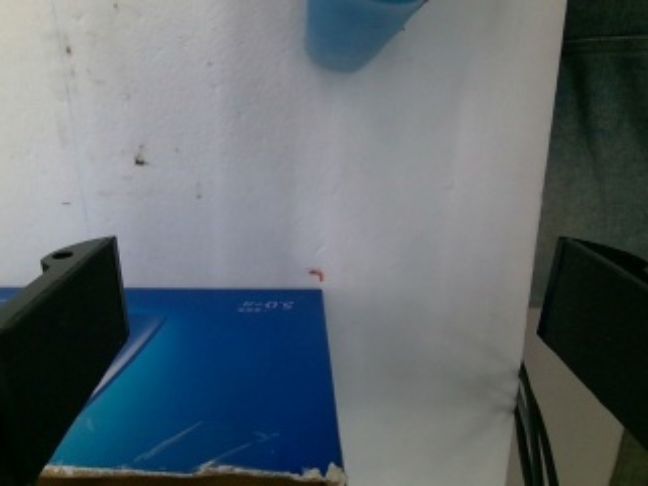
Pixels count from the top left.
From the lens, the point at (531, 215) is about 29 cm away.
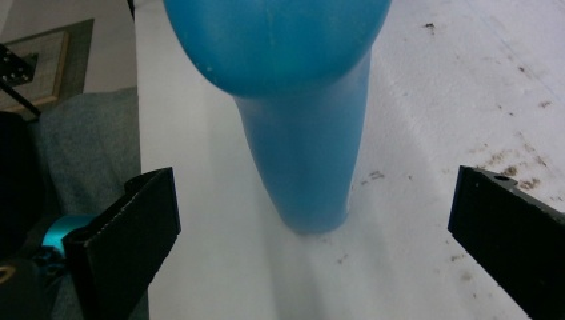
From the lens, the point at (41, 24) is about 143 cm away.
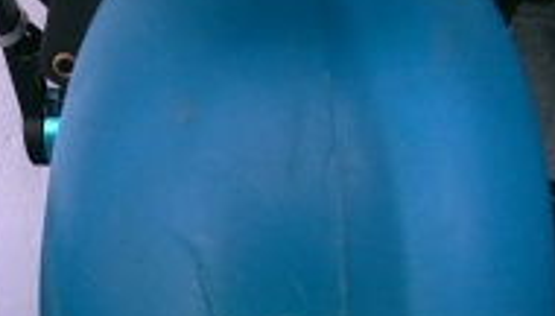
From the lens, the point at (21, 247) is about 28 cm away.
